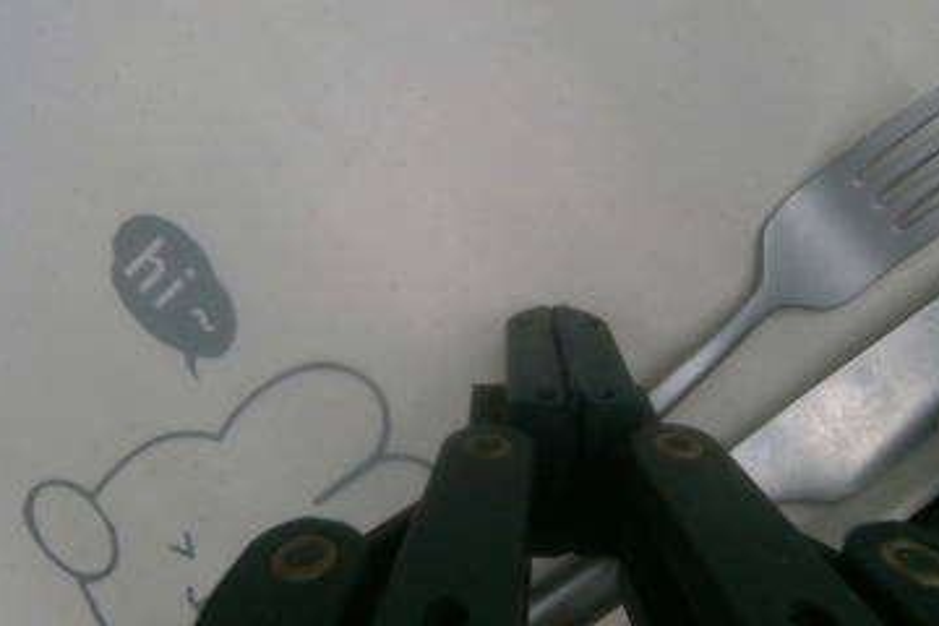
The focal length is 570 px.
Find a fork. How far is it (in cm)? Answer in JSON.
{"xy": [864, 215], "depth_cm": 11.3}
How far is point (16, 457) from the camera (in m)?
0.113
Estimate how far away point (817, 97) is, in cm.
11.4
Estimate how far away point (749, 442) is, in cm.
10.7
